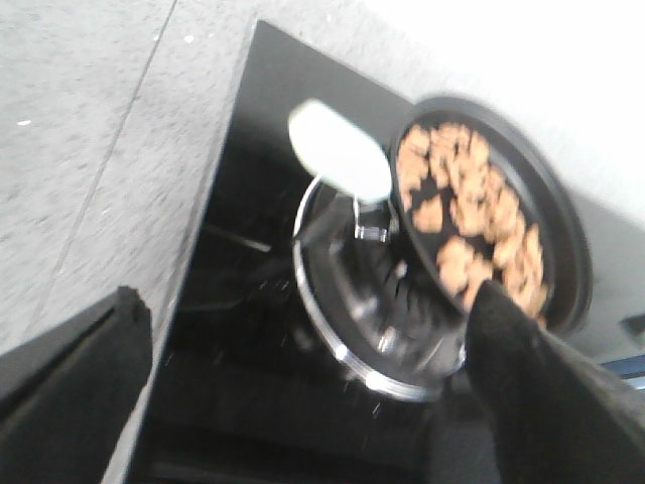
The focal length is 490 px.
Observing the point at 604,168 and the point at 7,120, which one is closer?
the point at 7,120

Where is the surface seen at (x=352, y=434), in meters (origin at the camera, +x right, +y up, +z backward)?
(0.017, -0.127, -0.294)

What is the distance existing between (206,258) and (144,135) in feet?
0.29

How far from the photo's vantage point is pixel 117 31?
1.110ft

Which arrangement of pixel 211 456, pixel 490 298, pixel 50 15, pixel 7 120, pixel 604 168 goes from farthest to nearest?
1. pixel 604 168
2. pixel 50 15
3. pixel 7 120
4. pixel 211 456
5. pixel 490 298

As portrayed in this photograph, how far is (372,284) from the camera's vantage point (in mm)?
311

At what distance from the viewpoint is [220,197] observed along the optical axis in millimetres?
319

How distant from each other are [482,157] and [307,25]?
0.667 ft

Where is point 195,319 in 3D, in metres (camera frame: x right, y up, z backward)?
(-0.072, -0.056, -0.277)

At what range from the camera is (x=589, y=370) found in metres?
0.07

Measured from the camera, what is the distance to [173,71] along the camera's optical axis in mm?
348

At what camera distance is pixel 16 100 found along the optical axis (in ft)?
0.93

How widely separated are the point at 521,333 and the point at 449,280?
0.21 metres

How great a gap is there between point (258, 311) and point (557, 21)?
16.46 inches

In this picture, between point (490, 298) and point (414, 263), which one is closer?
point (490, 298)

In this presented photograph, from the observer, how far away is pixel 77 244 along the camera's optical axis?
26.6 cm

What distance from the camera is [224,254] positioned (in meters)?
0.30

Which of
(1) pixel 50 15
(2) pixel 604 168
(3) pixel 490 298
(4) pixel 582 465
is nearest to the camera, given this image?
(4) pixel 582 465

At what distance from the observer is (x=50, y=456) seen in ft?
0.23

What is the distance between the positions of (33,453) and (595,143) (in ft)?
2.27

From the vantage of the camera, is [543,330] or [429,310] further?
[429,310]

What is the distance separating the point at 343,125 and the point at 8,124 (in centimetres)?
18.9

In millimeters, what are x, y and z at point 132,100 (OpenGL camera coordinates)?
(-123, 77, -321)
